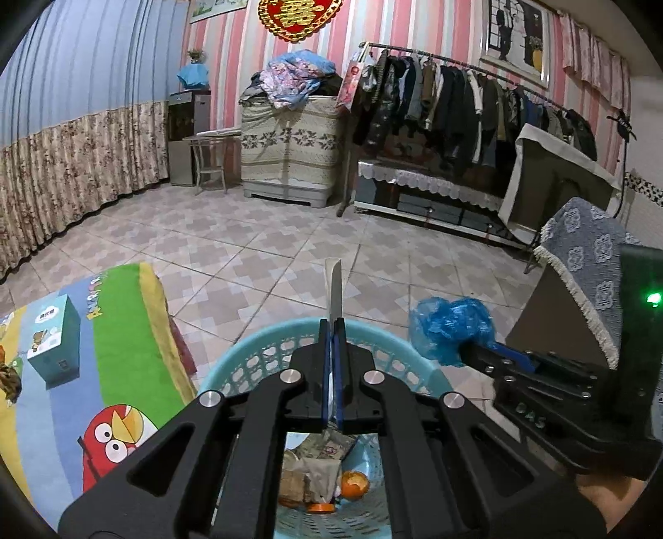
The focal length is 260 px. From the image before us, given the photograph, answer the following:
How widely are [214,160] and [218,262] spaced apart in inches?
61.64

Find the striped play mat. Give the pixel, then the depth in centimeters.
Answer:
[124, 360], 20.5 centimeters

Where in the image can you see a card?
(334, 287)

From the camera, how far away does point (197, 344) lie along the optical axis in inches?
31.02

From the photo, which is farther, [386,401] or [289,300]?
[289,300]

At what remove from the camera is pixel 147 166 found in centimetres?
205.5

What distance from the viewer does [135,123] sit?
1682mm

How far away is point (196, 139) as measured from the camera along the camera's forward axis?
194.9 cm

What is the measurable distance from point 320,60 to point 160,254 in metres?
1.801

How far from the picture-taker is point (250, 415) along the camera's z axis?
5.9cm

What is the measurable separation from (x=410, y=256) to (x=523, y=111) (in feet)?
4.413

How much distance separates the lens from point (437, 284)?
125.6 cm

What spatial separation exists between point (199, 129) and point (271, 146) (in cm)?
105.6

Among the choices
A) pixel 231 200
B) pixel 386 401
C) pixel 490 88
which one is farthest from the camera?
pixel 231 200

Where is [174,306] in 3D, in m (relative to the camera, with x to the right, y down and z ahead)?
(-0.658, 0.180, 0.917)

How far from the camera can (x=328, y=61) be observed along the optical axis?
157.7 cm

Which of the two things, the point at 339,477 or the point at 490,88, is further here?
the point at 490,88

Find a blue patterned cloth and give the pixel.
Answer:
(588, 256)

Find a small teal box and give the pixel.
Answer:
[54, 339]

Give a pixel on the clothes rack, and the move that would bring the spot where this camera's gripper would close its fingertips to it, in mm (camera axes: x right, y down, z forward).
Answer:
[476,95], offset (957, -1146, 1084)

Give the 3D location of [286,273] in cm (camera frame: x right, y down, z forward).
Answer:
(-21.2, 4.5, 121.3)

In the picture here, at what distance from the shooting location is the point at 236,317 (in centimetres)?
93.1

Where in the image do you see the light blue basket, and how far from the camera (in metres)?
[265, 357], 0.265 metres
